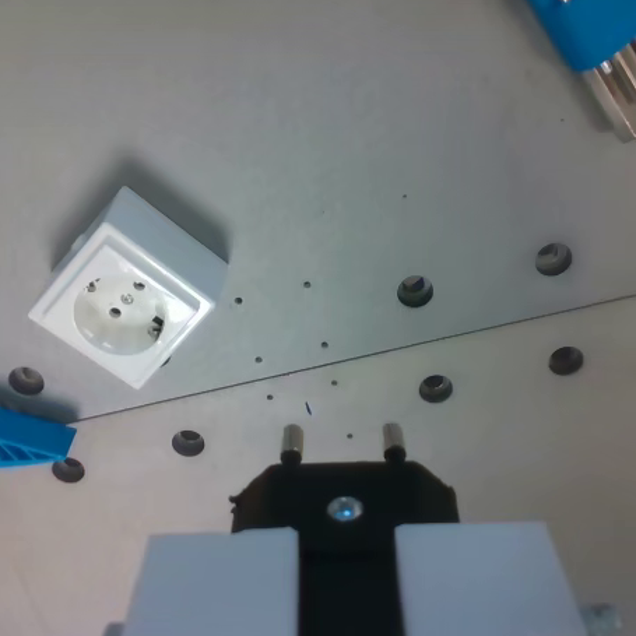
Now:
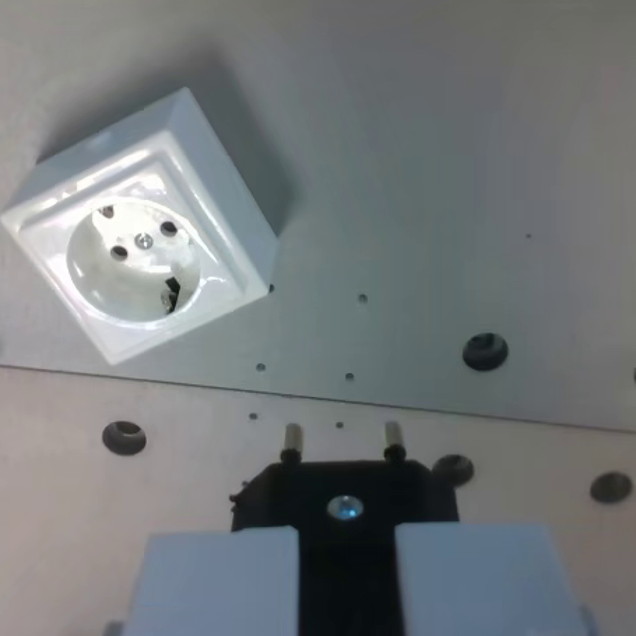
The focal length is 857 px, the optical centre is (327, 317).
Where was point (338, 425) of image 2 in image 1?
[333, 383]
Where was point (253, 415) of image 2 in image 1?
[270, 396]
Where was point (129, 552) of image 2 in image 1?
[227, 528]
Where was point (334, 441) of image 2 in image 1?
[336, 395]
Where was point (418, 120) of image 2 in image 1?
[286, 147]
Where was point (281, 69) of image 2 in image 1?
[179, 150]
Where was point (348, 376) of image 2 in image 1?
[323, 344]
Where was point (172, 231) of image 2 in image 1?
[142, 286]
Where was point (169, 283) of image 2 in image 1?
[155, 320]
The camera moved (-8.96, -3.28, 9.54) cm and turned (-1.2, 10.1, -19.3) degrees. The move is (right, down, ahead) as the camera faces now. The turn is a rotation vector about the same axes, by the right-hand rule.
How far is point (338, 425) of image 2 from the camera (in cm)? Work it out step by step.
In image 1: (333, 383)
Lens distortion: small
Without the rotation = (333, 383) rotated by (1.2, -10.1, 19.3) degrees = (164, 339)
Parallax in x = 164 - 338 = -174 px
Pixels from centre = 164 - 327 = -163 px
Depth = (focal length · move right - pixels from centre · move ahead) / parallax = (857 · (-8.96) - (-163) · 9.54) / (-174) = (-7678.72 - (-1555.02)) / (-174) = -6123.7 / (-174) = 35.2 cm
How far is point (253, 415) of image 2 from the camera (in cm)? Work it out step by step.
In image 1: (270, 396)
Lens distortion: small
Without the rotation = (270, 396) rotated by (1.2, -10.1, 19.3) degrees = (97, 331)
Parallax in x = 97 - 253 = -156 px
Pixels from centre = 97 - 327 = -230 px
Depth = (focal length · move right - pixels from centre · move ahead) / parallax = (857 · (-8.96) - (-230) · 9.54) / (-156) = (-7678.72 - (-2194.2)) / (-156) = -5484.52 / (-156) = 35.2 cm
